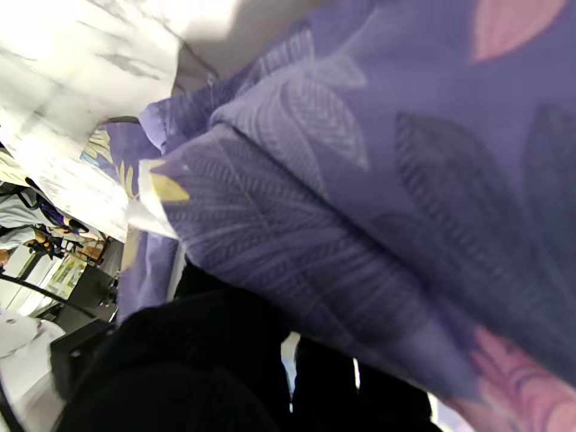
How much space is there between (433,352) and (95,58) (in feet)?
0.686

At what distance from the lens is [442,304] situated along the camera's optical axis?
3.00 inches

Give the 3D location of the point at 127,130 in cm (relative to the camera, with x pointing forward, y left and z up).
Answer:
(21.8, 11.1, 5.9)

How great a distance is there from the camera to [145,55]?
0.519ft

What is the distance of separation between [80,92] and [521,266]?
0.257 m

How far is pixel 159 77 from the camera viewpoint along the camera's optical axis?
170mm

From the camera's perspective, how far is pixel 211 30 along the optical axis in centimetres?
13.0

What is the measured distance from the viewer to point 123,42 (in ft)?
0.510

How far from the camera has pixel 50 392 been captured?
0.198 m

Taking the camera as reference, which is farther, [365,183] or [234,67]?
[234,67]

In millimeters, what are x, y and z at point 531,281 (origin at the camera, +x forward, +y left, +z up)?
(66, -46, -12)

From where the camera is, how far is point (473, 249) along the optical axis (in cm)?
6.9

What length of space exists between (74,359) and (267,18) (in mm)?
211

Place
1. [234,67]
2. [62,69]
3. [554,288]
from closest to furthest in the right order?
[554,288]
[234,67]
[62,69]

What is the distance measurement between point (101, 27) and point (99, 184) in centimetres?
30.0

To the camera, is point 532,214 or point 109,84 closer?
point 532,214

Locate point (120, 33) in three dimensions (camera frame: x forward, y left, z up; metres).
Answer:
(0.151, 0.080, 0.086)

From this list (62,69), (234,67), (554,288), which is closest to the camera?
(554,288)

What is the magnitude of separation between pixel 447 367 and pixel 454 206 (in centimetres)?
3.7

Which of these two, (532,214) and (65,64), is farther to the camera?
(65,64)

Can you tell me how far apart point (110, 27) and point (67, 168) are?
0.318 meters

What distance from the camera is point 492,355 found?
73mm

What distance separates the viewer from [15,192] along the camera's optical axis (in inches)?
73.67
